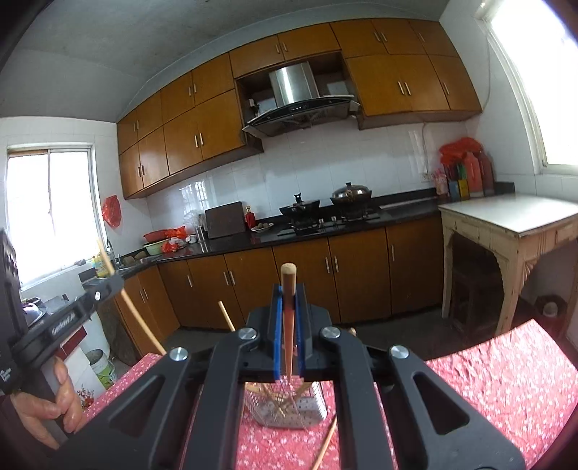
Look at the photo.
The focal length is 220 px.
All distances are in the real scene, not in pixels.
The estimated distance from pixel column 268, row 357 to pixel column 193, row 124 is 1.98m.
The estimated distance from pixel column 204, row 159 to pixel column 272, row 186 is 0.64m.
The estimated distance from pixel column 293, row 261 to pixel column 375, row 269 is 0.54m.
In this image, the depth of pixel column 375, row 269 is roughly 1.34m.
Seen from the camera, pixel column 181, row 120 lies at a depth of 1.60m.
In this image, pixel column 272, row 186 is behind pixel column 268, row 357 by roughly 1.86m.
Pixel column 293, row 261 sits 1.45m from the camera.
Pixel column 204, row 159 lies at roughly 1.63m from the camera.
